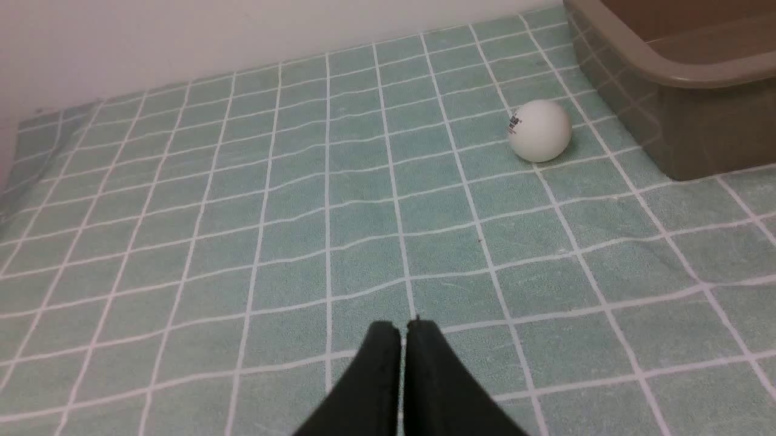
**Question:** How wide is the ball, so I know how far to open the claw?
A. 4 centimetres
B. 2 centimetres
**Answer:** A

